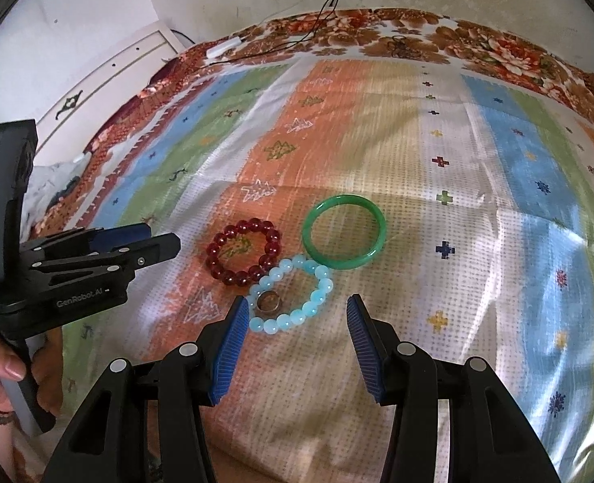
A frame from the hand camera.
Q: What distance is pixel (359, 97) from the camera at, in inches?
A: 12.9 inches
Q: Straight-line distance, pixel (391, 144) to pixel (101, 250), in inches?
A: 11.9 inches
Q: Camera distance of pixel (240, 245), in inches?
A: 9.0 inches
Q: Which of these two is further from the camera: pixel (101, 250), pixel (391, 144)?
A: pixel (391, 144)
Q: Which has the lower depth value, pixel (338, 358) or pixel (374, 382)?
A: pixel (374, 382)
Q: I want to know how far pixel (240, 245) is from pixel (249, 412). (in inches)
A: 5.7 inches
